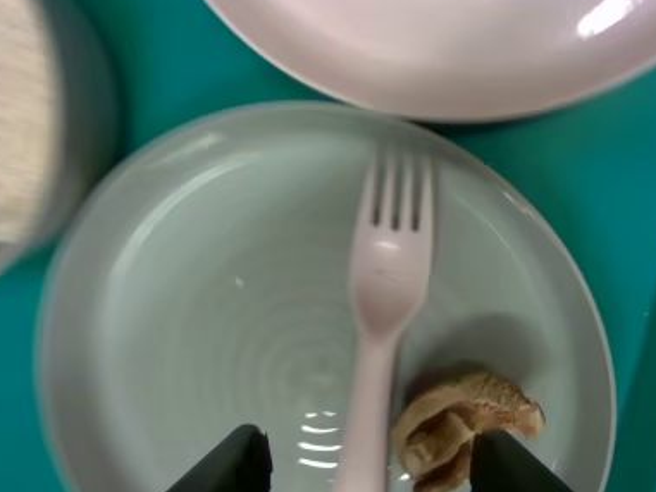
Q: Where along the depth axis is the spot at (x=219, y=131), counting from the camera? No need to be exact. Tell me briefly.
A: About 18 centimetres from the camera.
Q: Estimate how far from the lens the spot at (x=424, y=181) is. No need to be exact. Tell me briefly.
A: About 17 centimetres from the camera.
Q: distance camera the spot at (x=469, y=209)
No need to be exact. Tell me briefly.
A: About 17 centimetres from the camera.
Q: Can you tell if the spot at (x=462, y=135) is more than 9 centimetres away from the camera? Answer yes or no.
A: yes
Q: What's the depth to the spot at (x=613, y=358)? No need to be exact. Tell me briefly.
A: Roughly 17 centimetres from the viewpoint.
